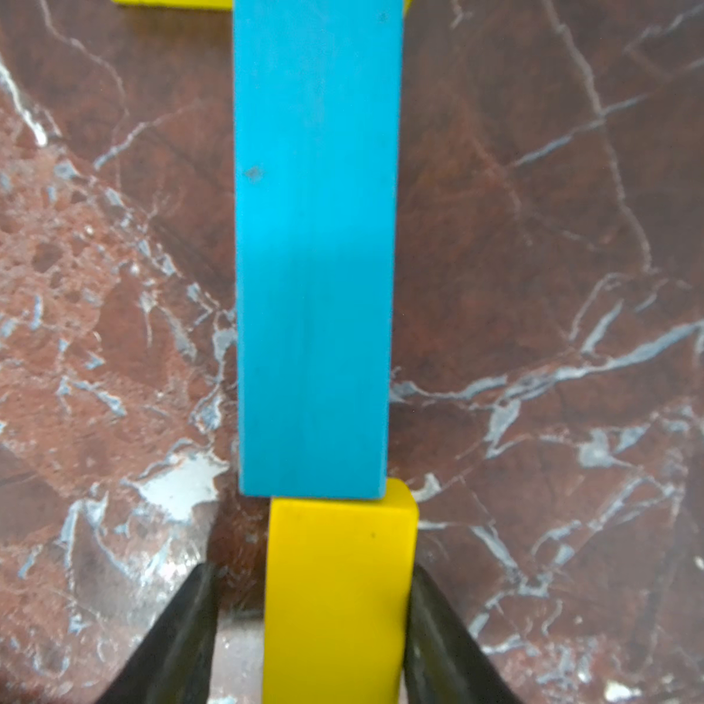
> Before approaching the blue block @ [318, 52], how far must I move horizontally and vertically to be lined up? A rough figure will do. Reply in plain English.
0 cm right and 10 cm up, roughly.
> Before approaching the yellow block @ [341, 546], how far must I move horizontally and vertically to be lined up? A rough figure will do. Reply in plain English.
1 cm right and 2 cm up, roughly.
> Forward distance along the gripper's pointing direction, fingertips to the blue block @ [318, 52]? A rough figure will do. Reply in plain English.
2 cm forward.
